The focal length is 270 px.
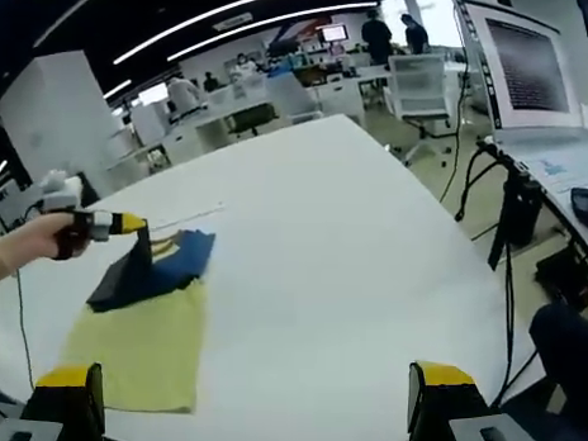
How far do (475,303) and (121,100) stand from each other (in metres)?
6.661

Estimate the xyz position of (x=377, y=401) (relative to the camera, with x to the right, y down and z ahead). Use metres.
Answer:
(0.096, 0.186, 0.228)

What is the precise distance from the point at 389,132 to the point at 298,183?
2.562 m

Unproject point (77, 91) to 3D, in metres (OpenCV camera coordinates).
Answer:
(-2.652, -1.794, 2.322)

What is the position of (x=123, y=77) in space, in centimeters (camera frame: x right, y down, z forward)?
(-374.5, -348.9, 467.0)

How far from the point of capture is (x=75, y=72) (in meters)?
2.254

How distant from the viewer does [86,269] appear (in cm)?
63.6

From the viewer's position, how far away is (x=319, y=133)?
0.985m

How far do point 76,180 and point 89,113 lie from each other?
3.395 m

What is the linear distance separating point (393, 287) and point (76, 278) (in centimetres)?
84.7

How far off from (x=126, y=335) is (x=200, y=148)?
2.352 metres

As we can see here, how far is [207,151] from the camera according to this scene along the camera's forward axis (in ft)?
8.393

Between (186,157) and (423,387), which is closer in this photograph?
(423,387)

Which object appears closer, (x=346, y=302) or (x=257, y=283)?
(x=346, y=302)

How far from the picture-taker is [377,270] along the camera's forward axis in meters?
0.384

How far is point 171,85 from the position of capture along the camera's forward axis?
3.868m

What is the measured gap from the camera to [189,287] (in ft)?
1.471

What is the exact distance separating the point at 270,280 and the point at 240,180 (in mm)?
457

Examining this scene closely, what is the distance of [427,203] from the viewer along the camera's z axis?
1.580 ft

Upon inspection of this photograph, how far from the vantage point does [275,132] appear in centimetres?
117.2

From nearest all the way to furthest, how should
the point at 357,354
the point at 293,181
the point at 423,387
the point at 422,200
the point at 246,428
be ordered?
1. the point at 423,387
2. the point at 246,428
3. the point at 357,354
4. the point at 422,200
5. the point at 293,181

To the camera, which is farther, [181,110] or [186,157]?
[181,110]

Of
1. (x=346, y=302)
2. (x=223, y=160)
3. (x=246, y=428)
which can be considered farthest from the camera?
(x=223, y=160)
